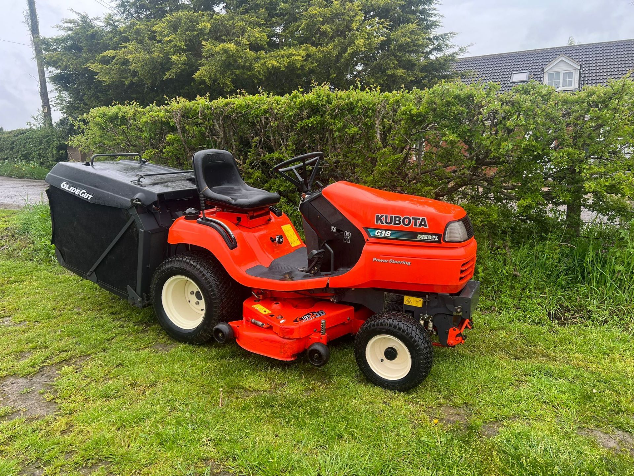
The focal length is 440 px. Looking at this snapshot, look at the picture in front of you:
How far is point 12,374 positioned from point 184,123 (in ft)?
13.5

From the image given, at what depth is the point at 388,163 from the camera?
4.90 meters

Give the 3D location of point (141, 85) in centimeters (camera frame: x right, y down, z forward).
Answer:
(-665, -579, 1669)

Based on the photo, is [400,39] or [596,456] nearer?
[596,456]

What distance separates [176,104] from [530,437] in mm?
5960

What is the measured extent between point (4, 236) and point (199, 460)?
6264 millimetres

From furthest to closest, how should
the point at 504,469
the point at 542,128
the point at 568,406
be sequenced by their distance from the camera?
the point at 542,128, the point at 568,406, the point at 504,469

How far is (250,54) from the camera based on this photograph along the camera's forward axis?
1376cm

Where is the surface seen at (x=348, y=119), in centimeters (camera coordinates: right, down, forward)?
(37, -139, 514)

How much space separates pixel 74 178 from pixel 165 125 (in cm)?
287

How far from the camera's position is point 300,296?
3367mm

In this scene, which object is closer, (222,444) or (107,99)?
(222,444)

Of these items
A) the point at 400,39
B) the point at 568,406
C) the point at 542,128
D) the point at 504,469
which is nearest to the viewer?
the point at 504,469

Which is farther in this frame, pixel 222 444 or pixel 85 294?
pixel 85 294

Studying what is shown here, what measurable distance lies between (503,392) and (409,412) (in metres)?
0.69

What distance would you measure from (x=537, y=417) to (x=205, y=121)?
5367 millimetres

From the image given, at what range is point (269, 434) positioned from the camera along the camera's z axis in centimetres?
254

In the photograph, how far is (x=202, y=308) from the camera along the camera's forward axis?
3.81 meters

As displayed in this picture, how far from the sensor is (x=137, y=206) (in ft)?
12.1

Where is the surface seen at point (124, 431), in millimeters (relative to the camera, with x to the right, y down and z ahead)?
(-1125, 1131, 2576)

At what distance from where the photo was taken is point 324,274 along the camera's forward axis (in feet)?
10.3

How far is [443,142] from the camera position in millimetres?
4766

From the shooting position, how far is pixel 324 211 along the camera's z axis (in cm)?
314
